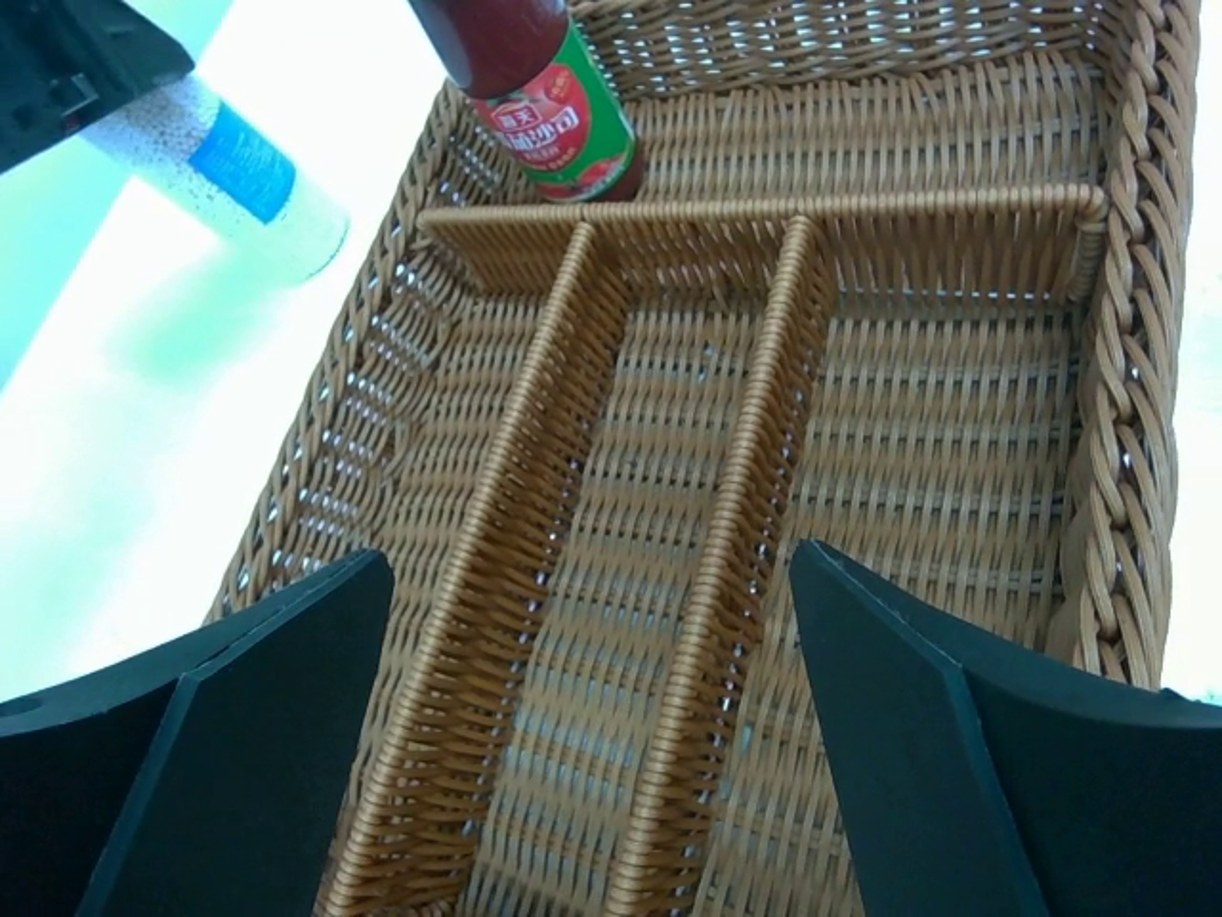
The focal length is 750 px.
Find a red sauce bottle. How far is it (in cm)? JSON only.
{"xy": [516, 56], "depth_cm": 27.5}
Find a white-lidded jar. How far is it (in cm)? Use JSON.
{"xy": [180, 134], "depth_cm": 35.5}
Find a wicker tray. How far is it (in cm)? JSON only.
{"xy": [871, 325], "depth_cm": 27.8}
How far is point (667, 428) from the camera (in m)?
0.297
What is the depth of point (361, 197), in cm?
45.6
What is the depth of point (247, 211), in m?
0.394
